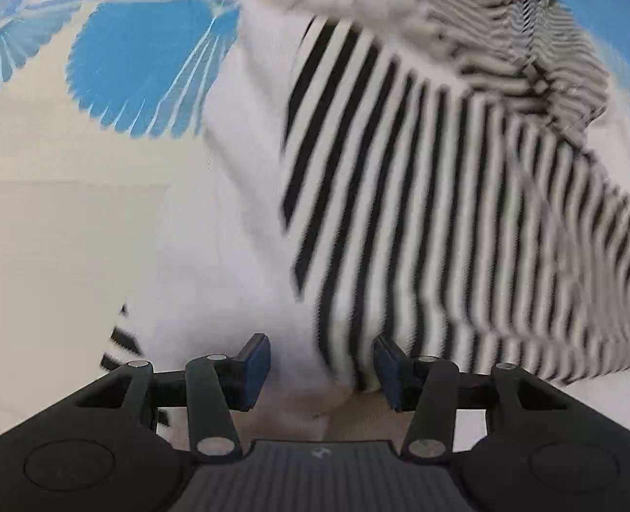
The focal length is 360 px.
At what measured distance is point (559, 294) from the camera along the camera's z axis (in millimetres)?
195

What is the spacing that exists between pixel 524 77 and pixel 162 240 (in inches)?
11.01

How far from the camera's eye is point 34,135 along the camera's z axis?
0.20 metres

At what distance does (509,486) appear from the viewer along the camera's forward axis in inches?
1.74

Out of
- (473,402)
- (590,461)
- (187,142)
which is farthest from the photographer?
(187,142)

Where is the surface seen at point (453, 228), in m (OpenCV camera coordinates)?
(0.080, -0.016, 0.196)

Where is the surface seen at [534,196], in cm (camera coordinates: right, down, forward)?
(15.1, -4.1, 21.2)

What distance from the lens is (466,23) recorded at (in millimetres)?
238

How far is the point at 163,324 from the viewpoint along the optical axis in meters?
0.17

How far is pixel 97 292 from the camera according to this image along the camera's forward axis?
6.83 inches

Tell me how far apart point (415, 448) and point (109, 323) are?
172mm

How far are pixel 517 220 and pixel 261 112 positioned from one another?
0.17 m

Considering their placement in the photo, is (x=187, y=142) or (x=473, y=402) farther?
(x=187, y=142)

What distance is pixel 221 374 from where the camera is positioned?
0.332 ft

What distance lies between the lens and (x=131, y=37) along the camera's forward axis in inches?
8.86

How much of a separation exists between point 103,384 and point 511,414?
3.93 inches

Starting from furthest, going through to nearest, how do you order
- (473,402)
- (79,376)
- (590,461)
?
(79,376), (473,402), (590,461)

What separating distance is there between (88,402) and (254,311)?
105 mm

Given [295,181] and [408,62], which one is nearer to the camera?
[295,181]

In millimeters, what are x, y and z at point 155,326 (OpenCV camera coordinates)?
(-82, 36, 171)

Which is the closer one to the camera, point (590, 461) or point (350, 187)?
point (590, 461)

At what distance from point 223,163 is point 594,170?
288mm

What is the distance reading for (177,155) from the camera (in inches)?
7.88
